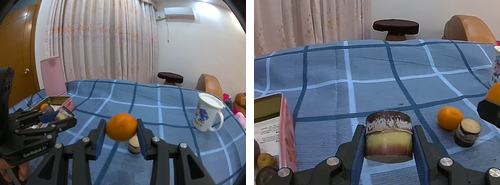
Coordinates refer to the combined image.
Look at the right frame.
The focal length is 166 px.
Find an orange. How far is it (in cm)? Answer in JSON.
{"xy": [449, 117], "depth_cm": 22.7}
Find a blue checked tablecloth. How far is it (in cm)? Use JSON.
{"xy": [380, 76], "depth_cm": 37.0}
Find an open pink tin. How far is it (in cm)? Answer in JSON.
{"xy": [287, 133], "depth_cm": 17.9}
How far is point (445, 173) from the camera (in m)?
0.069
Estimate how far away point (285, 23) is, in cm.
103.5
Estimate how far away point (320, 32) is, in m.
1.433
